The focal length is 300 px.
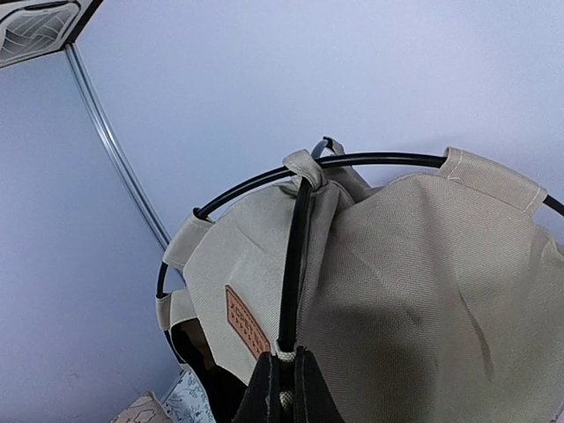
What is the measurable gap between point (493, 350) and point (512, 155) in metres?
0.326

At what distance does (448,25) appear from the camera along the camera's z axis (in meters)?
0.324

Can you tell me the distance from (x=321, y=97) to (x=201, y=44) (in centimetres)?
25.2

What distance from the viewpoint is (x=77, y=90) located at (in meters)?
0.639

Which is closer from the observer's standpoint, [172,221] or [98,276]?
[98,276]

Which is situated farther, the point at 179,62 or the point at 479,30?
the point at 179,62

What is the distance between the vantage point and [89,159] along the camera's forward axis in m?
0.663

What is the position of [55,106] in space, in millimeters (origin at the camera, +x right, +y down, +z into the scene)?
(-579, -263, 579)

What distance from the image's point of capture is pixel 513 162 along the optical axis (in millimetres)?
372

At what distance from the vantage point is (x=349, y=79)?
0.428m

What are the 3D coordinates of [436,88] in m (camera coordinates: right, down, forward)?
(0.225, -0.178, 0.378)

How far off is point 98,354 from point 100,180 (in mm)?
447

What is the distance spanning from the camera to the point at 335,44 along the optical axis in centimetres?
40.7

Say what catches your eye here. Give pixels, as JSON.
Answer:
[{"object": "black pole", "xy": [295, 256]}, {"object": "brown label", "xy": [245, 322]}]

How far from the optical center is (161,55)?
1.759 ft

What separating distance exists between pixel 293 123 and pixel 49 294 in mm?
643

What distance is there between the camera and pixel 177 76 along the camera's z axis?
0.546 meters

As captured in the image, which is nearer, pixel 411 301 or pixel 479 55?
pixel 411 301
